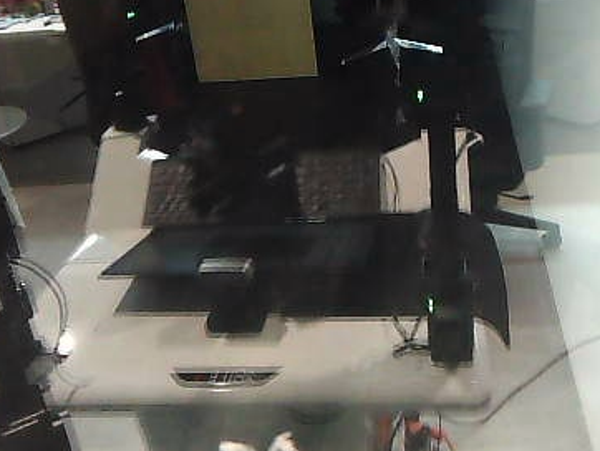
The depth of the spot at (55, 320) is 119 cm.
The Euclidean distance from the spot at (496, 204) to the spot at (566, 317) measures 56 cm.
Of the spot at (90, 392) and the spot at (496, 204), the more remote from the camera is the spot at (496, 204).
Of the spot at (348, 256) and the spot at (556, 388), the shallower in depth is the spot at (348, 256).
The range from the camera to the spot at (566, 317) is 223 cm.
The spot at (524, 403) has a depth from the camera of 194 cm.
